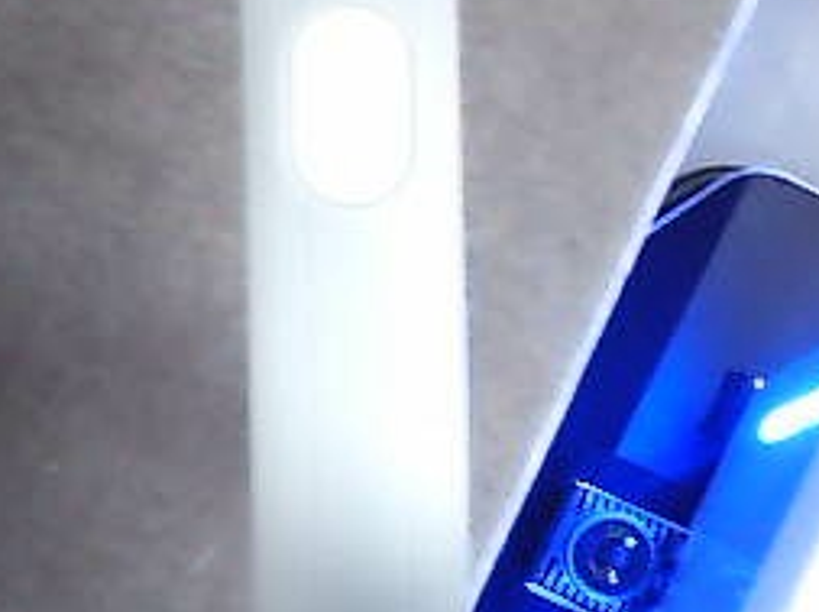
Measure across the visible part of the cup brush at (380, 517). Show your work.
Actual span ~ 1.7 cm
Edges: (253, 520), (463, 516)
Span in the image = sqrt((463 - 253)**2 + (520 - 516)**2) = 210 px
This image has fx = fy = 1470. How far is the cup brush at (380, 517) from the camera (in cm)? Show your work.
Distance from the camera = focal length * actual span / span in the image = 1470 * 1.7 / 210 = 11.9 cm
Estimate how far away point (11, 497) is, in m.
0.241
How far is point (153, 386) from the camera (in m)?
0.243
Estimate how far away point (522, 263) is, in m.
0.248
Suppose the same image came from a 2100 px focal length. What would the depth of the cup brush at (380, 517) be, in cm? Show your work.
Distance from the camera = focal length * actual span / span in the image = 2100 * 1.7 / 210 = 17.0 cm
